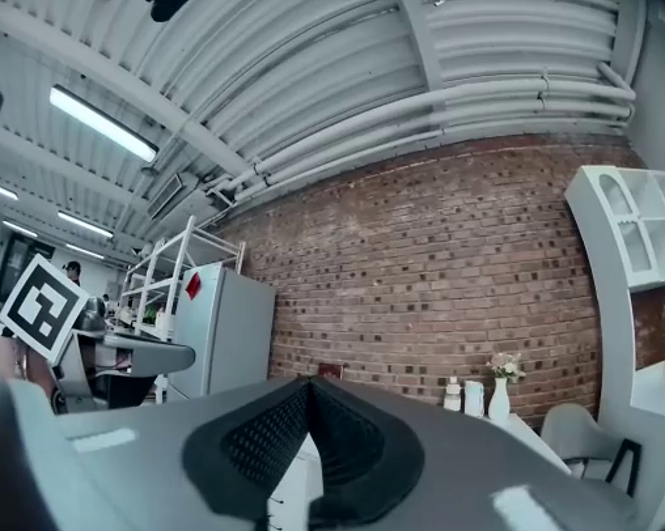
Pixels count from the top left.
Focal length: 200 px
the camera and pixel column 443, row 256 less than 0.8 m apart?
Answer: No
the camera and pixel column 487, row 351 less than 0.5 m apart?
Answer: No
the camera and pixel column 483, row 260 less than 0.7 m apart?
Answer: No
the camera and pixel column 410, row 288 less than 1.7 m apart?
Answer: Yes
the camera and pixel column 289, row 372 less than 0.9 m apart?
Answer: No
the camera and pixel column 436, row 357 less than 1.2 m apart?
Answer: Yes
